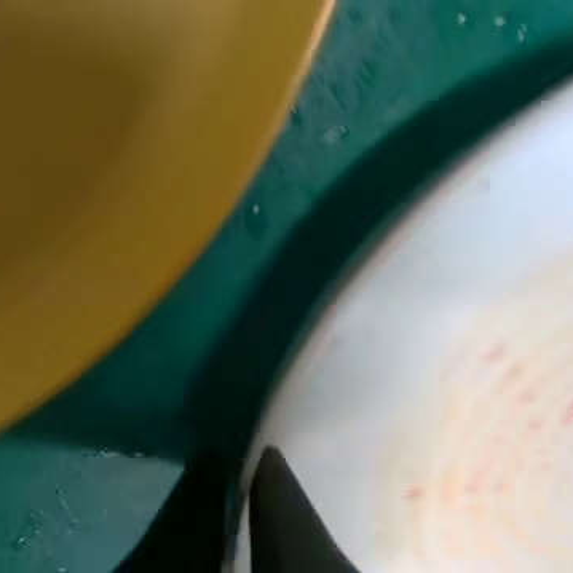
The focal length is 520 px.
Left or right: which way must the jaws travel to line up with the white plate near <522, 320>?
Right.
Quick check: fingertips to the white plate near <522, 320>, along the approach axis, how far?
20 millimeters.
